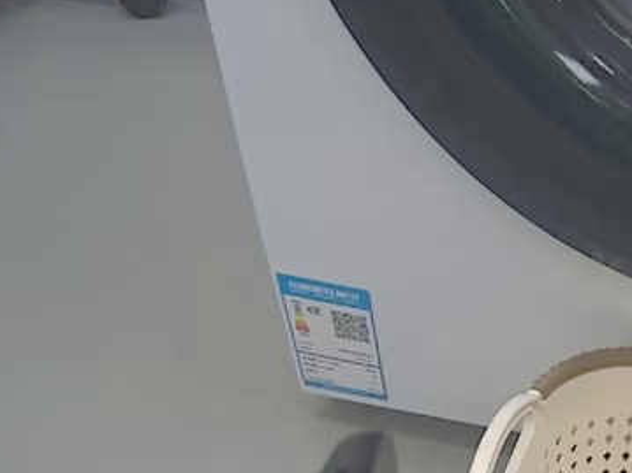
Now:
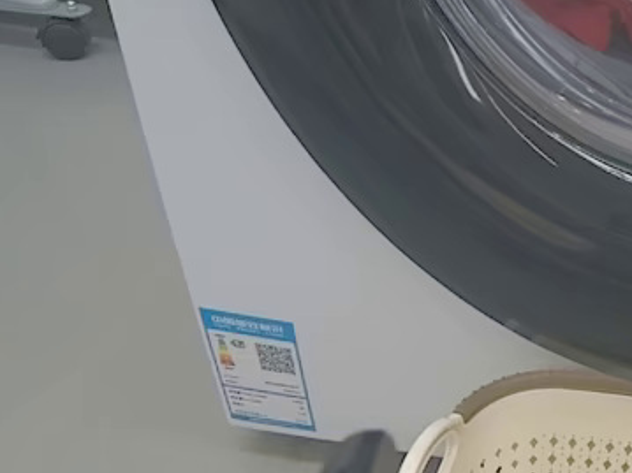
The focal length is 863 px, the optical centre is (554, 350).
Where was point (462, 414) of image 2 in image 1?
[539, 390]
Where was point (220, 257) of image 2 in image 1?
[305, 220]
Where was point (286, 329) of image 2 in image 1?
[361, 297]
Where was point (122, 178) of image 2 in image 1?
[197, 139]
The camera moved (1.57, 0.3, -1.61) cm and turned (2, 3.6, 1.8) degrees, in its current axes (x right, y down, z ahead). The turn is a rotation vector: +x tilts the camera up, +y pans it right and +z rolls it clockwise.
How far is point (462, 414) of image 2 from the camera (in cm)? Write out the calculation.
In image 1: (539, 390)
Lens distortion: small
Without the rotation = (539, 390) rotated by (-2, -3.6, -1.8) degrees = (486, 422)
Shift in x = 486 - 462 = 24 px
Pixels from centre = 486 - 554 = -68 px
Depth = (focal length * move right - pixels from centre * move ahead) / shift = (863 * 1.57 - (-68) * (-1.61)) / 24 = (1354.91 - 109.48) / 24 = 1245.43 / 24 = 51.9 cm
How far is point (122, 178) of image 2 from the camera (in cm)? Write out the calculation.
In image 1: (197, 139)
Lens distortion: small
Without the rotation = (197, 139) rotated by (-2, -3.6, -1.8) degrees = (129, 177)
Shift in x = 129 - 122 = 7 px, too small to triangulate
Depth ≈ 88.0 cm
